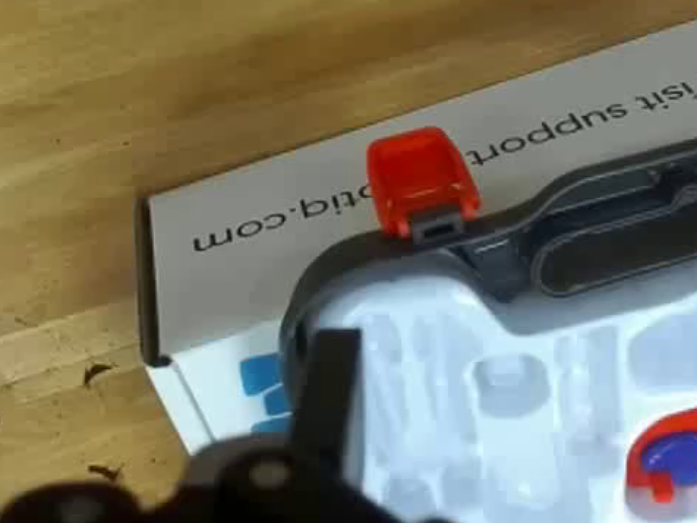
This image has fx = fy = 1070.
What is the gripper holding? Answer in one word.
Nothing
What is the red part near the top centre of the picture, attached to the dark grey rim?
A plastic latch
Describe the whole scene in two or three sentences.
A dark grey plastic case with a pale moulded interior and a red latch rests on a white box with printed text, on a wooden surface. A red and blue object sits inside the case near the right edge. Blurry black parts of a gripper are visible at the lower left.
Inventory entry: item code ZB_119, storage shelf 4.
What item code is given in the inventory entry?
The item code is ZB_119.
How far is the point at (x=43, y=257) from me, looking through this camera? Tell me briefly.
Roughly 503 millimetres from the viewpoint.
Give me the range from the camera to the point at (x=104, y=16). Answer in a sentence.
The point at (x=104, y=16) sits about 443 millimetres away.
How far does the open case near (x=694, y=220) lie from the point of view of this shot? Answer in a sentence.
I'd estimate 359 millimetres.
